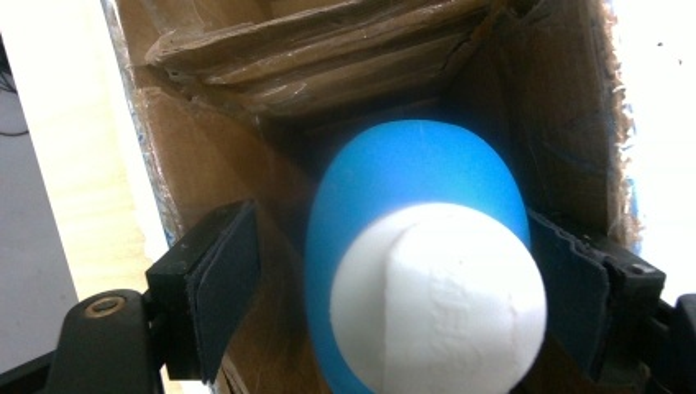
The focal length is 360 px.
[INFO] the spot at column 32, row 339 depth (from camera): 1.066 m
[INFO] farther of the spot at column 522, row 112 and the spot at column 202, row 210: the spot at column 522, row 112
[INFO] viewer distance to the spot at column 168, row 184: 0.085 m
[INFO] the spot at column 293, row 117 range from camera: 0.177 m
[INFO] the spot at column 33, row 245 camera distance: 1.043 m
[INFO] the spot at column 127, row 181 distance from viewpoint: 0.278 m
